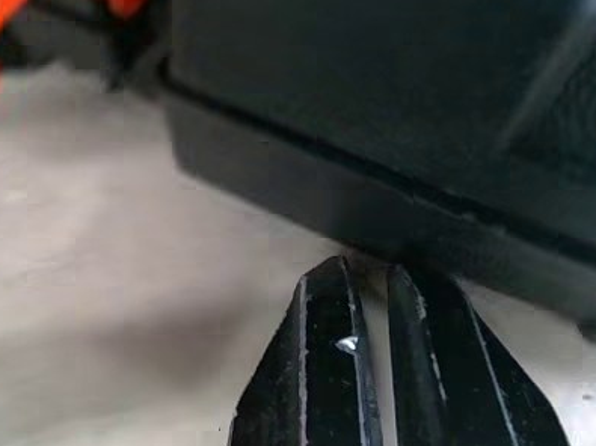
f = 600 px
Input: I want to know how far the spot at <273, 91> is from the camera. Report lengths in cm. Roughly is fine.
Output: 7 cm
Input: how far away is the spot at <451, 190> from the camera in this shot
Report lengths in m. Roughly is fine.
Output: 0.07 m
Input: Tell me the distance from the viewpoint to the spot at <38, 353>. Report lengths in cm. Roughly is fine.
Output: 9 cm
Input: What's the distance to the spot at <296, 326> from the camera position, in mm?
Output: 72 mm
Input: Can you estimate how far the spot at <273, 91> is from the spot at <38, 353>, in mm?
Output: 57 mm
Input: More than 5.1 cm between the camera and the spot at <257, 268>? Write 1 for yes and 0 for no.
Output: 1
